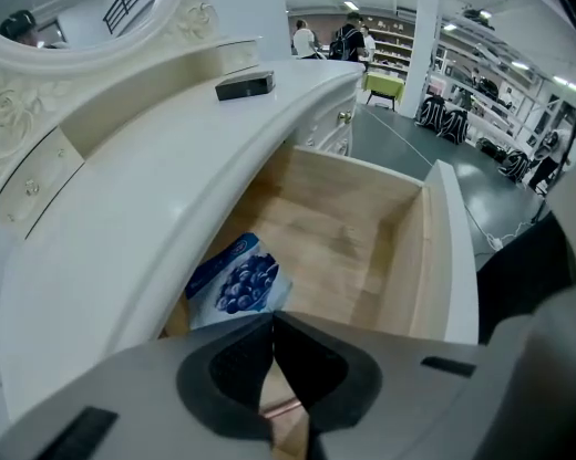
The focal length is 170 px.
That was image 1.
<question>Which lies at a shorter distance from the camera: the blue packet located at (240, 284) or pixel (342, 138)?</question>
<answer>the blue packet located at (240, 284)</answer>
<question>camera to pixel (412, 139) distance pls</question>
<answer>about 146.8 centimetres</answer>
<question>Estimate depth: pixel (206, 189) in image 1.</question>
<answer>about 8.0 centimetres</answer>
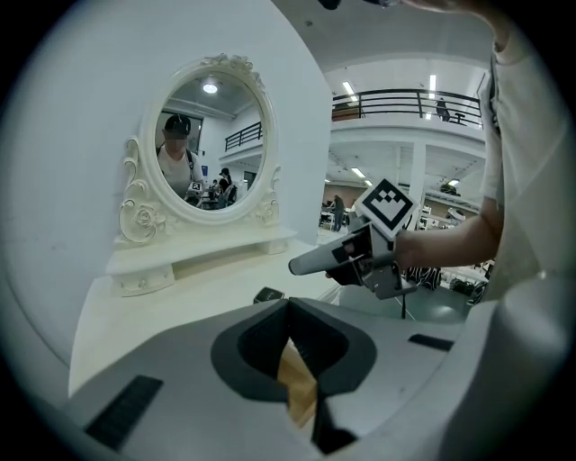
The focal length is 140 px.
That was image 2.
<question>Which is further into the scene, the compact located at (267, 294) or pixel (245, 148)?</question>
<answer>pixel (245, 148)</answer>
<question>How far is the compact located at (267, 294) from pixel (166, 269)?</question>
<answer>about 29.1 centimetres</answer>
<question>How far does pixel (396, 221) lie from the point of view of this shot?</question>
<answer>about 13.9 centimetres</answer>
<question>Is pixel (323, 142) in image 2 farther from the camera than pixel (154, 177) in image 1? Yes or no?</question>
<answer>yes</answer>
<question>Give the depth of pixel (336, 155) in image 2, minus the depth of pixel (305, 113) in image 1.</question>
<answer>349.2 centimetres</answer>
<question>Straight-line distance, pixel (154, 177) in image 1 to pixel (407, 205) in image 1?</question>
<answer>about 24.6 centimetres</answer>
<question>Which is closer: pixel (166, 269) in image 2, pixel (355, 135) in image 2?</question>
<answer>pixel (166, 269) in image 2</answer>
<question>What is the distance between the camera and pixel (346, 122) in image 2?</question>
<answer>about 216.6 centimetres</answer>
